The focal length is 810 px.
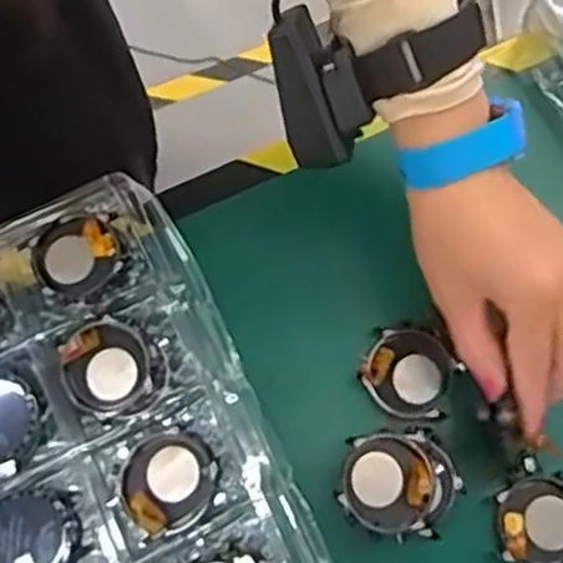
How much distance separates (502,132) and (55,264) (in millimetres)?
240

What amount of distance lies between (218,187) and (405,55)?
0.158 metres

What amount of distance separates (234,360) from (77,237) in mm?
107

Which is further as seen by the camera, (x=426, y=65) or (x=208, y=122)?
(x=208, y=122)

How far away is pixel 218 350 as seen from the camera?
430 millimetres

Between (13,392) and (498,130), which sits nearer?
(498,130)

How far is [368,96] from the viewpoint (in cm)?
35.0

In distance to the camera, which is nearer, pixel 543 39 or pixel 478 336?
pixel 478 336

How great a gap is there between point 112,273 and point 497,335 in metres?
0.197

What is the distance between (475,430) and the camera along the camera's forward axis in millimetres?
426

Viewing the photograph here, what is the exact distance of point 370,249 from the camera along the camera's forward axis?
1.539 feet

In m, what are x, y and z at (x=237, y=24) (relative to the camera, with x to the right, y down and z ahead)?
(-0.073, -0.424, 1.306)

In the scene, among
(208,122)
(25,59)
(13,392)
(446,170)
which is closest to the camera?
(446,170)

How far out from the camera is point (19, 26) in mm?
621

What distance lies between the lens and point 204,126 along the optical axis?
128.0 centimetres

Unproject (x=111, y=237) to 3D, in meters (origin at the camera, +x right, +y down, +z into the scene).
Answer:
(-0.089, -0.024, 0.430)

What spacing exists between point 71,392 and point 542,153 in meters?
0.300

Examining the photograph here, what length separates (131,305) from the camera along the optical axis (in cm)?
42.6

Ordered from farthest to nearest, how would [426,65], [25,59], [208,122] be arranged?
[208,122] > [25,59] > [426,65]

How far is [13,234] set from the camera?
431 mm

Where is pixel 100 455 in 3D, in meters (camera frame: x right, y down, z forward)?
(-0.088, 0.084, 0.415)

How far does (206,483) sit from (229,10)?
1.048 meters

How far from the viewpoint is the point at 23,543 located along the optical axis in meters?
0.398
